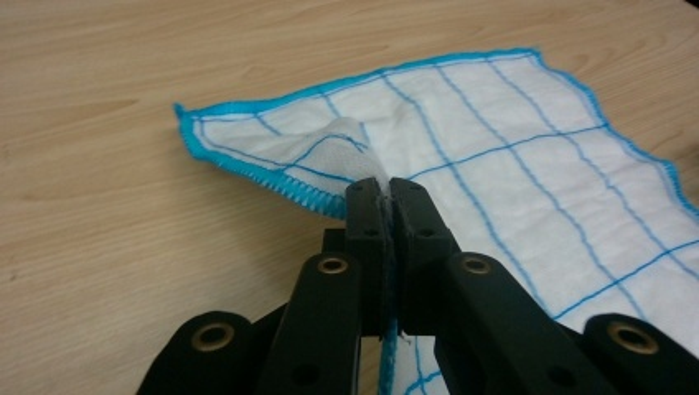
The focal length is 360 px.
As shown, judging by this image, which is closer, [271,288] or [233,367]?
[233,367]

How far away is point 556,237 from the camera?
190 mm

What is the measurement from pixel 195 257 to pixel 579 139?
24.7cm

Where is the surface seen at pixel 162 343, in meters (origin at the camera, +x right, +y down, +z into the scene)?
(-0.073, 0.056, 0.138)

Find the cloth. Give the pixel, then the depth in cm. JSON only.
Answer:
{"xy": [513, 157], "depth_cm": 22.1}

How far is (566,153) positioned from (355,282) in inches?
8.55

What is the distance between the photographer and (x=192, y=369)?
51 mm

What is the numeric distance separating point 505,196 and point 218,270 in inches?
6.15

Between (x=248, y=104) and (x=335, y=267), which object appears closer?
(x=335, y=267)

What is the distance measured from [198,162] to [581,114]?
10.19 inches

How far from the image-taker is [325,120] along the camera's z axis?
215 mm

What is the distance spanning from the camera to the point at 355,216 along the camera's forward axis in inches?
3.52

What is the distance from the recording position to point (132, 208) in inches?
6.62

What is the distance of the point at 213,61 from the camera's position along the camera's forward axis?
0.236 m

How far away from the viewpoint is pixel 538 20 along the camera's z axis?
1.079 feet

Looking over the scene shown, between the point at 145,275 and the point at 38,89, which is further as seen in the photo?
the point at 38,89

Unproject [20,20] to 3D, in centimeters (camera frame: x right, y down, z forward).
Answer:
(-21.6, -11.6, 23.4)

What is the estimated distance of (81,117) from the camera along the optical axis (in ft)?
0.639
